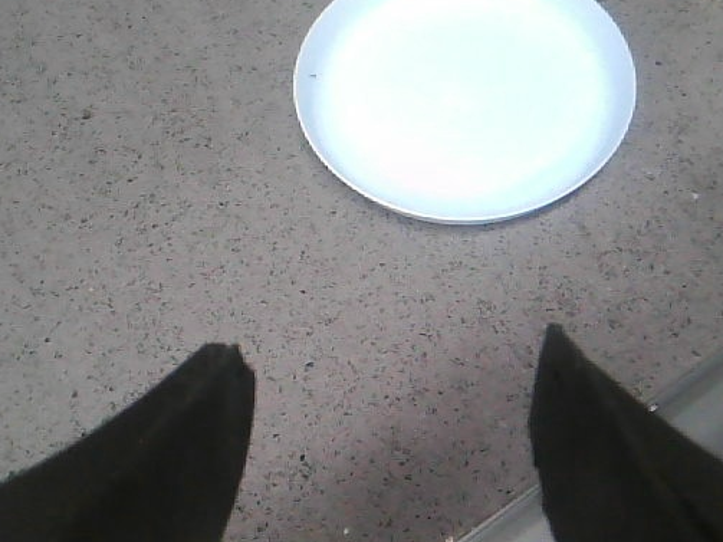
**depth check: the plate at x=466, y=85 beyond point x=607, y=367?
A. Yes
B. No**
A.

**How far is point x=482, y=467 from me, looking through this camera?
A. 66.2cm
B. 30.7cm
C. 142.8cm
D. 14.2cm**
B.

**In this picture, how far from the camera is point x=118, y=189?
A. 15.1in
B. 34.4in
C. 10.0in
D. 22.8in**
A.

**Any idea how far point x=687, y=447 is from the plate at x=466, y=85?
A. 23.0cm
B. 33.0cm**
B.

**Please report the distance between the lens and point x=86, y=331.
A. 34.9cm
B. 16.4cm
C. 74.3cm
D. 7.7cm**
A.

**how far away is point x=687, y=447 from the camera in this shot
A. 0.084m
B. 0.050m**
A.

